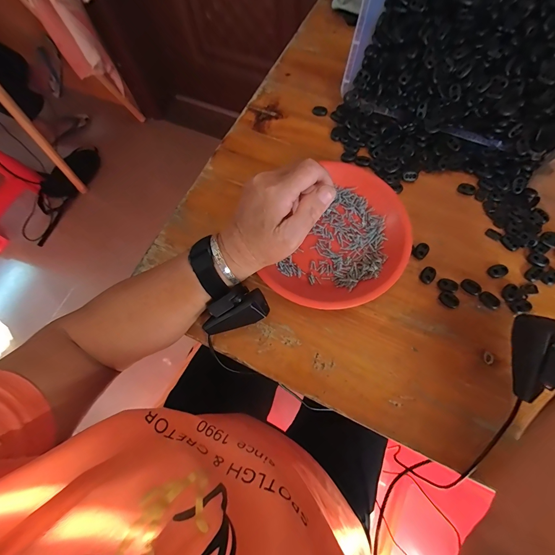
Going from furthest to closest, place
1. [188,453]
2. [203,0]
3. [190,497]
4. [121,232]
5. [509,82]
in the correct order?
[121,232] > [203,0] > [509,82] > [188,453] > [190,497]

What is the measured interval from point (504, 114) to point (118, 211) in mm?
1492

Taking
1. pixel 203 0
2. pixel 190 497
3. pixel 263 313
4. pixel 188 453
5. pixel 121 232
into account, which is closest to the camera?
pixel 190 497

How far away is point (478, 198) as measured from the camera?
402 mm

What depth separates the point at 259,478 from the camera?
0.255 m

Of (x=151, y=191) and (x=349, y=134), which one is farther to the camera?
(x=151, y=191)

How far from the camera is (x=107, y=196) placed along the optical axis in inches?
55.40

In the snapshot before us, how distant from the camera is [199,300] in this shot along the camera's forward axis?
1.025 feet

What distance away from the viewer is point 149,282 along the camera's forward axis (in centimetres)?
31.5

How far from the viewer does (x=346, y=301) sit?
333 millimetres

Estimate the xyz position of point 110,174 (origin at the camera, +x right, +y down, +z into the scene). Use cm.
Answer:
(-79.7, -49.1, 143.0)

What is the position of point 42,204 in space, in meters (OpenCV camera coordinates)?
(-1.030, -0.319, 1.312)

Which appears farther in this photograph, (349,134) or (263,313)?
(349,134)

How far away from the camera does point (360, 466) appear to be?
49.0cm

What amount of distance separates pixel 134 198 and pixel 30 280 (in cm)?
59.2

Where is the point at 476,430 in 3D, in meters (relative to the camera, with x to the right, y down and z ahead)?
(0.200, 0.153, 0.305)

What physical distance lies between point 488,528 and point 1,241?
5.584 feet

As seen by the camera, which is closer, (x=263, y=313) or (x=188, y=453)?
(x=188, y=453)

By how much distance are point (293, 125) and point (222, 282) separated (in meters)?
0.292

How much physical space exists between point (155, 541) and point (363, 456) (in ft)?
1.287

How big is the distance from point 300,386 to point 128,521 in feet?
0.613

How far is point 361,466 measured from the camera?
1.607 feet

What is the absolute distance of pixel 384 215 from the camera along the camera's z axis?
0.382m
